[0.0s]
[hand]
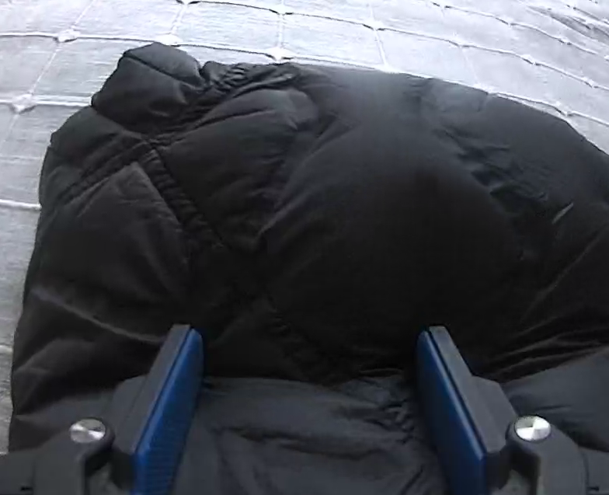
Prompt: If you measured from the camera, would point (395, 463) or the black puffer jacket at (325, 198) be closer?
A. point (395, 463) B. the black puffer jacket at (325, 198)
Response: A

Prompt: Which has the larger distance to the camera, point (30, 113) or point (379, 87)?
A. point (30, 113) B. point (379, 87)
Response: A

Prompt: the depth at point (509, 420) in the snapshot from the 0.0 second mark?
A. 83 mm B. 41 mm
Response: A

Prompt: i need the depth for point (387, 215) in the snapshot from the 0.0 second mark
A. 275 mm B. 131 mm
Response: B

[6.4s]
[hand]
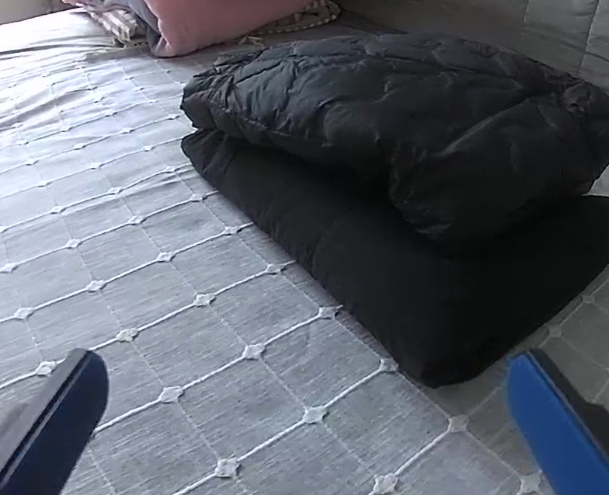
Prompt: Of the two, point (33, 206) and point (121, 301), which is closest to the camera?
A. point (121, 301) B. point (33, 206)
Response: A

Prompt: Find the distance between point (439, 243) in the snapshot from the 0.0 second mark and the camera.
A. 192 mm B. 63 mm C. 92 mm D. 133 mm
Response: D

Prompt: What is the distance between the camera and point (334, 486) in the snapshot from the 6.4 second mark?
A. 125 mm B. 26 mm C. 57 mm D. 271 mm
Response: D

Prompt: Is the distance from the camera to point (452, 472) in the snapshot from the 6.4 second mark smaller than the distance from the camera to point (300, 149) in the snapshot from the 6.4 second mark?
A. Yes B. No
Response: A

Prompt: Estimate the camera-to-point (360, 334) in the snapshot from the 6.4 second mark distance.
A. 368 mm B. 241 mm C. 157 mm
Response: A

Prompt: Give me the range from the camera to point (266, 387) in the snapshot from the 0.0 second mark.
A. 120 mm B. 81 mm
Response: A

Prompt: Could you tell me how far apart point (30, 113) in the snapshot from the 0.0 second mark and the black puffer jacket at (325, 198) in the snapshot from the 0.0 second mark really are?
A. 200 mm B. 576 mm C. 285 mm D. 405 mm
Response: A

